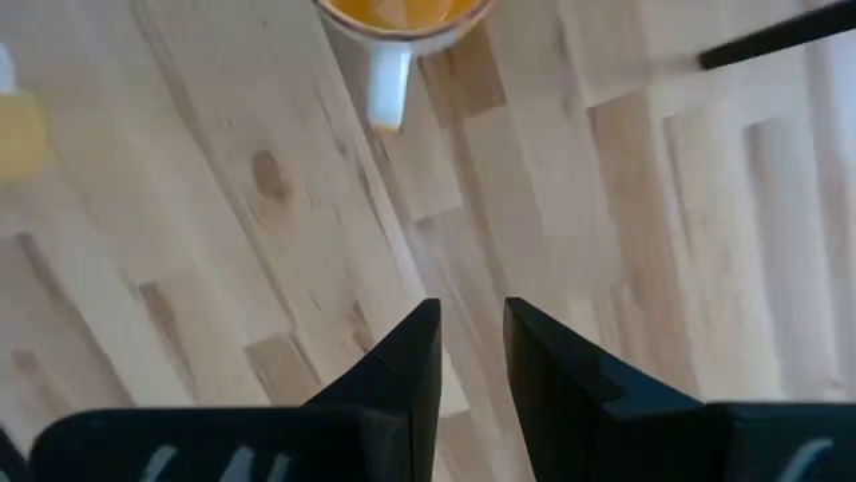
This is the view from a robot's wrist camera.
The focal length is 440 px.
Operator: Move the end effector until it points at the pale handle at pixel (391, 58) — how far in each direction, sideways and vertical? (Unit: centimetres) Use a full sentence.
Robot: In its own frame, the gripper should go toward the pale handle at pixel (391, 58) by 2.9 cm to the left and 6.3 cm up.
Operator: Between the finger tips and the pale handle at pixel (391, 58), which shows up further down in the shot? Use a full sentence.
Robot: In the shot, the finger tips appear further down.
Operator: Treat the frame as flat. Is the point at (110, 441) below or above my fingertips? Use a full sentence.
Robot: In the frame, the point at (110, 441) is below the fingertips.
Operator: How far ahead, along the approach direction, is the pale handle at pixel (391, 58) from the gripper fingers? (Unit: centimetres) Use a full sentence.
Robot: To be level with the pale handle at pixel (391, 58), the gripper must still advance 9.0 cm.
